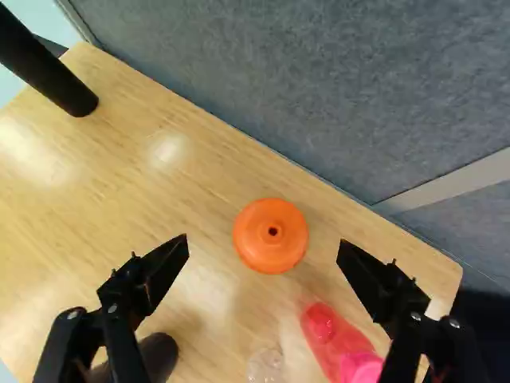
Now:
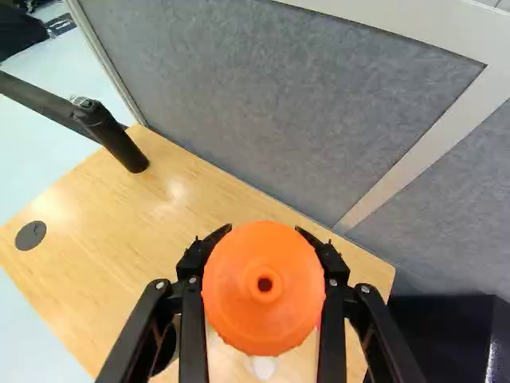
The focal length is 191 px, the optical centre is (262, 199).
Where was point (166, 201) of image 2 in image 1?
[125, 161]
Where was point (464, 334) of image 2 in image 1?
out of view
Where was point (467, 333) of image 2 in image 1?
out of view
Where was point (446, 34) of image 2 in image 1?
out of view
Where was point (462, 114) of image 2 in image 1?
out of view
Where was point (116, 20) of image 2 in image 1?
out of view
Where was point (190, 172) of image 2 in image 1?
[160, 116]
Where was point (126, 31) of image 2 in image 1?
out of view
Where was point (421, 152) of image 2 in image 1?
out of view
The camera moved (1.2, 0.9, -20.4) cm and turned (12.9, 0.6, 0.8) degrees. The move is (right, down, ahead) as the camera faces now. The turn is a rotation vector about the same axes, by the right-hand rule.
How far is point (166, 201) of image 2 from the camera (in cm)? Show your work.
Match in image 1: (125, 161)
Lens distortion: small
Without the rotation = (125, 161) rotated by (-12.9, -0.6, -0.8) degrees = (124, 206)
Parallax in x = 124 − 166 = -42 px
Pixels from centre = 124 − 262 = -138 px
Depth = (focal length × move right − pixels from centre × move ahead) ÷ parallax = (191 × 1.2 − (-138) × (-20.4)) ÷ (-42) = (229.2 − 2815.2) ÷ (-42) = -2586 ÷ (-42) = 61.6 cm
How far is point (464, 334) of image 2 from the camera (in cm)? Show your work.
Match in image 1: out of view, so can't triangulate
Depth by eye ≈ 43.7 cm
